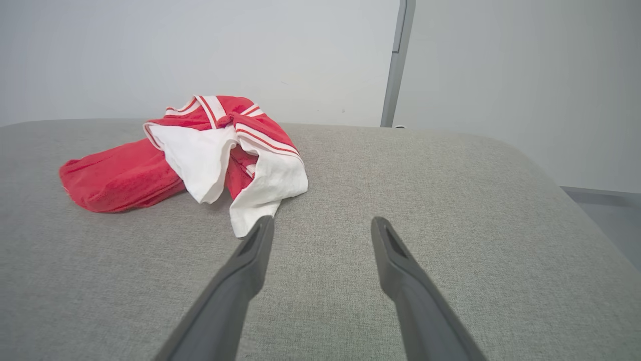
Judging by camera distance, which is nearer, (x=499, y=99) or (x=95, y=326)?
(x=95, y=326)

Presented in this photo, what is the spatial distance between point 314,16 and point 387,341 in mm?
569

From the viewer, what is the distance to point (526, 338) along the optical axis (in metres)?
0.168

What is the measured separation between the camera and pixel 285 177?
0.813ft

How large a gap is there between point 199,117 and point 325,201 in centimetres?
20.0

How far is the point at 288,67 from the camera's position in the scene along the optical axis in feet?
1.888

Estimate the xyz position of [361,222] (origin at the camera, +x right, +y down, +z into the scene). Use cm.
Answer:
(4.3, 4.4, 24.6)

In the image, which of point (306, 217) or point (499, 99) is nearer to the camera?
point (306, 217)

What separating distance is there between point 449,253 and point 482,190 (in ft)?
0.402

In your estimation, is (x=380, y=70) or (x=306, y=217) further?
(x=380, y=70)

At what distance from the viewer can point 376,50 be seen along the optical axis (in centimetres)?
54.2

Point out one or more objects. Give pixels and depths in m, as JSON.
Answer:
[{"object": "garment", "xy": [124, 175], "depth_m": 0.240}]

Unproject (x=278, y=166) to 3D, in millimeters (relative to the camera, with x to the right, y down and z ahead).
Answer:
(-38, -12, 240)

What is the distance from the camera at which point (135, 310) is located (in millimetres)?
182

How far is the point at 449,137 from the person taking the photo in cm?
42.0

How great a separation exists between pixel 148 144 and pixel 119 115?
0.501 metres

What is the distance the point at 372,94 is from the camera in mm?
599

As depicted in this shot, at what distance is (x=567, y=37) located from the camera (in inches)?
20.64
